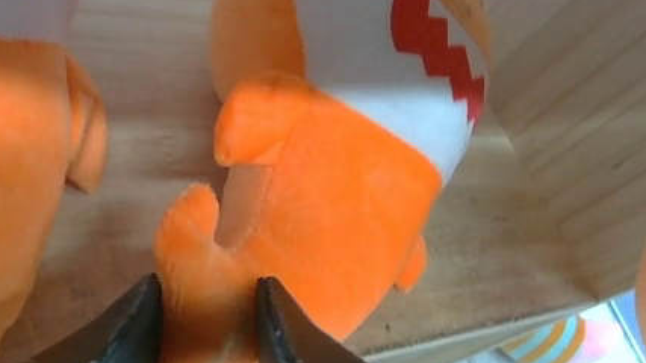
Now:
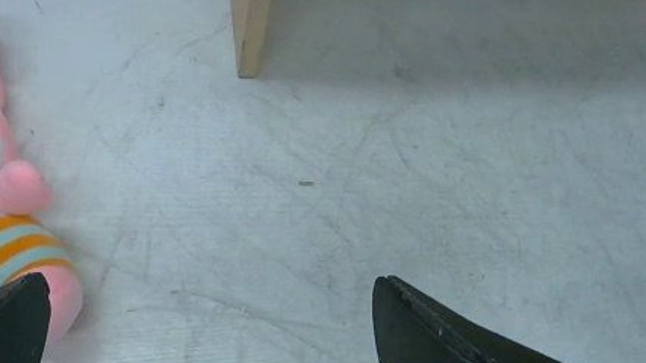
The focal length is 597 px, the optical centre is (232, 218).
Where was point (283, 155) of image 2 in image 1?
out of view
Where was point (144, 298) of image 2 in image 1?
out of view
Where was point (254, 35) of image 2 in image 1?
out of view
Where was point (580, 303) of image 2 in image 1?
out of view
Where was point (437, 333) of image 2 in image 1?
on the gripper
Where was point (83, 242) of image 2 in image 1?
out of view
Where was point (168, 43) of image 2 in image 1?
out of view
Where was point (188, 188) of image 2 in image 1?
out of view
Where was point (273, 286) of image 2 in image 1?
out of view
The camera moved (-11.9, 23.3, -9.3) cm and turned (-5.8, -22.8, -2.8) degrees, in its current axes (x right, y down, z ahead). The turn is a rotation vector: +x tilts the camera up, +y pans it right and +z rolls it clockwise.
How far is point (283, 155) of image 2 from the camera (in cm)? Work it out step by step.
Match in image 1: out of view, so can't triangulate
Depth by eye: about 43.8 cm
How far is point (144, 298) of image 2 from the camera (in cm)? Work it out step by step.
Match in image 1: out of view, so can't triangulate
Depth by eye: about 38.9 cm
